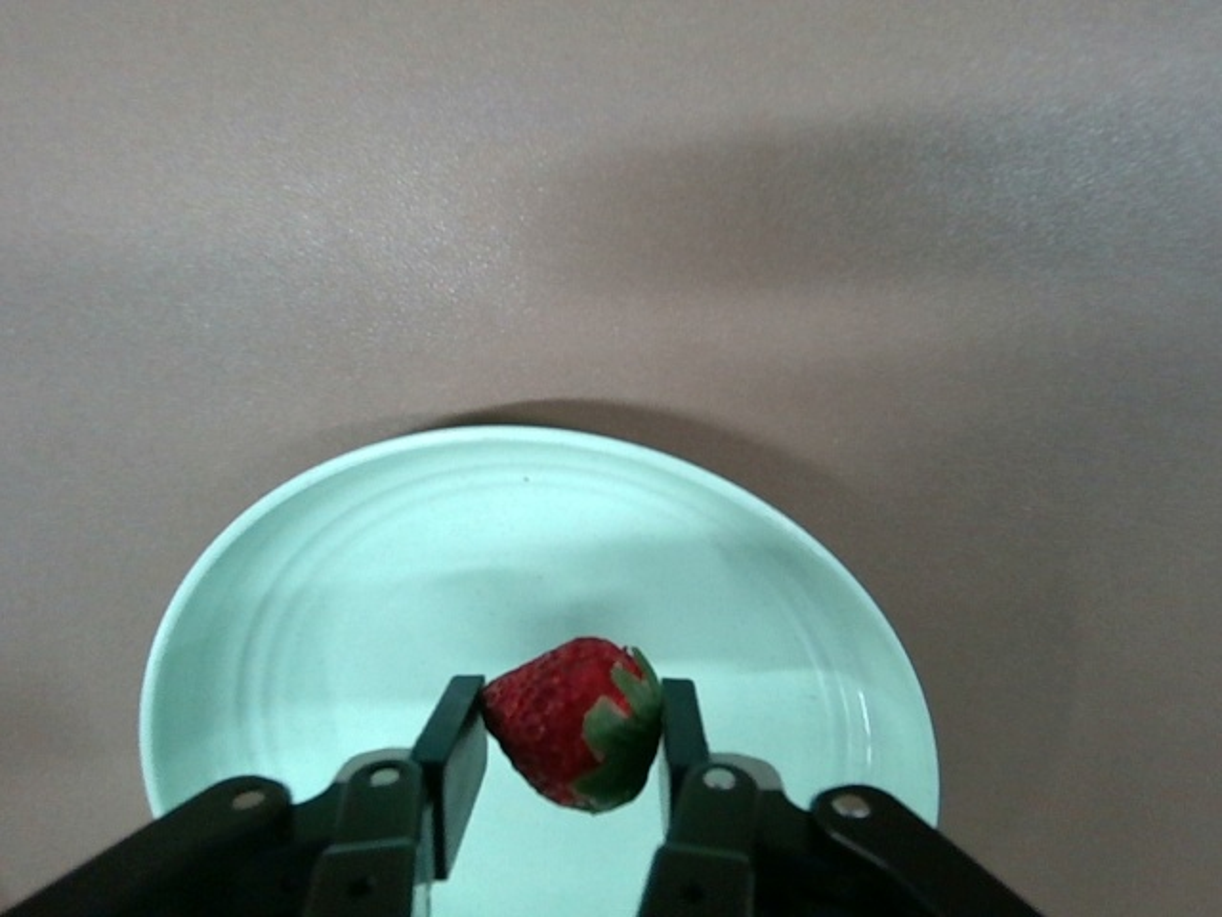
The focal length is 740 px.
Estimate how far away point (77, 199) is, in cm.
17.2
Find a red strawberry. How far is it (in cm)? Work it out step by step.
Position in the image: (566, 736)
Edge pixels: (547, 652), (623, 804)
Span in the image = √((623 − 547)² + (804 − 652)²) = 170 px
Actual span ≈ 3.1 cm
Distance from the camera = focal length × actual span / span in the image = 740 × 3.1 / 170 = 13.5 cm
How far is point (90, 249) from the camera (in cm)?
17.6
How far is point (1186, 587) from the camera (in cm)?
18.3
